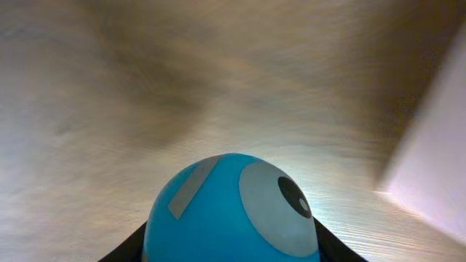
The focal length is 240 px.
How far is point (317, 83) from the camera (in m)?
0.140
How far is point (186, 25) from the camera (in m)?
0.111
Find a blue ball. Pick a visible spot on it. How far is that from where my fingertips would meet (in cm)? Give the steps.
Where the fingertips would meet: pixel (231, 215), depth ≈ 9.5 cm
Blue ball: pixel (230, 215), depth ≈ 5.7 cm
Forward = object depth - fingertip depth = 5.7 - 9.5 = -3.8 cm
Right of the fingertips ≈ 0.0 cm
Down from the fingertips ≈ -1.4 cm
Total distance = √(forward² + right² + down²) = √((-3.8)² + 0.0² + (-1.4)²) = 4.0 cm
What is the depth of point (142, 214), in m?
0.128
